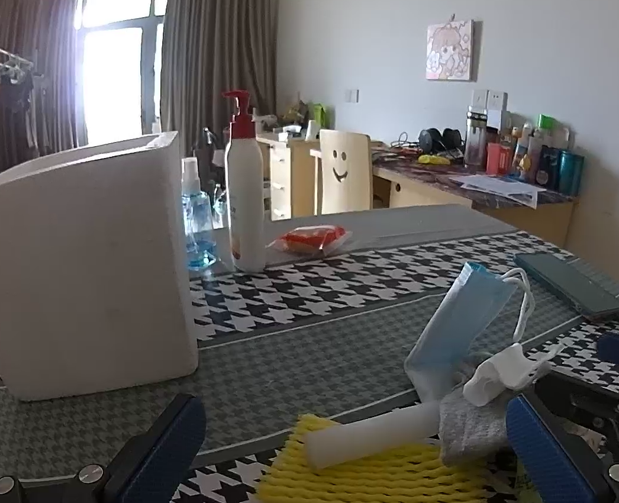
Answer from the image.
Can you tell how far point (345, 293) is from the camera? around 14.2 inches
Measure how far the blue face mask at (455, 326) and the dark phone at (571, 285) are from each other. around 9.6 inches
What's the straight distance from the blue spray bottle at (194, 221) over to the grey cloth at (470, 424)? around 13.5 inches
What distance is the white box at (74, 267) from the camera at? around 7.4 inches
